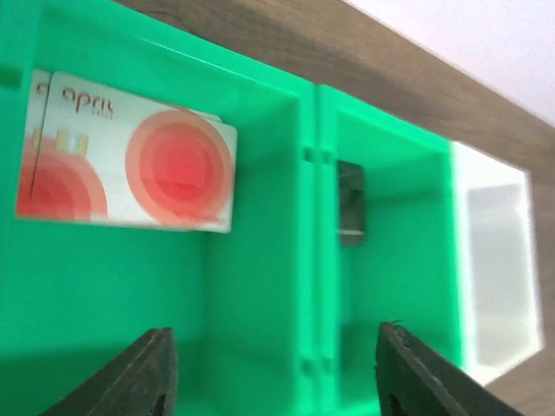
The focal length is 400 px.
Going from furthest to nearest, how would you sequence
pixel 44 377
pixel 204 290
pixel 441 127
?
pixel 441 127, pixel 204 290, pixel 44 377

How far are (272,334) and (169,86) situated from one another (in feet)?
0.37

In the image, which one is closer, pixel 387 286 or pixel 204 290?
pixel 204 290

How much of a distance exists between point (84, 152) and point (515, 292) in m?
0.33

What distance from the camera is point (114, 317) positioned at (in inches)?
7.42

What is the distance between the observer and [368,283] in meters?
0.28

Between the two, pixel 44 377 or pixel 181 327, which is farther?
pixel 181 327

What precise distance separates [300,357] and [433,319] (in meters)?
0.12

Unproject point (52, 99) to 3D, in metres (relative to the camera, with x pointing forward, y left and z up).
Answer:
(0.151, 0.087, 0.042)

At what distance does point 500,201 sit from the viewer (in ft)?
1.10

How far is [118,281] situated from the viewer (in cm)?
19.1

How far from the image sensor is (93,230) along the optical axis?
0.19 meters

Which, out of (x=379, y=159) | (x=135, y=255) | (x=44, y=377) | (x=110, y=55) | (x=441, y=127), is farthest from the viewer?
(x=441, y=127)

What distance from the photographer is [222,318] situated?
20.3 centimetres

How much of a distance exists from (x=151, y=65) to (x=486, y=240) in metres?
0.31

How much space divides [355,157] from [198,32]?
12.5cm

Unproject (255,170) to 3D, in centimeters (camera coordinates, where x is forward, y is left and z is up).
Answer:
(19.2, 1.1, 1.8)

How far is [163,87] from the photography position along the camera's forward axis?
16.7cm

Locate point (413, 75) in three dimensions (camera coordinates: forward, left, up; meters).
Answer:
(0.387, -0.133, 0.129)

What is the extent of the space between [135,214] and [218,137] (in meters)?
0.06

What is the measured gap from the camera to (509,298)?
12.70 inches

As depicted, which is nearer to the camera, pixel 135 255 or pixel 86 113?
pixel 86 113

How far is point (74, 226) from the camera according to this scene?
0.18 meters
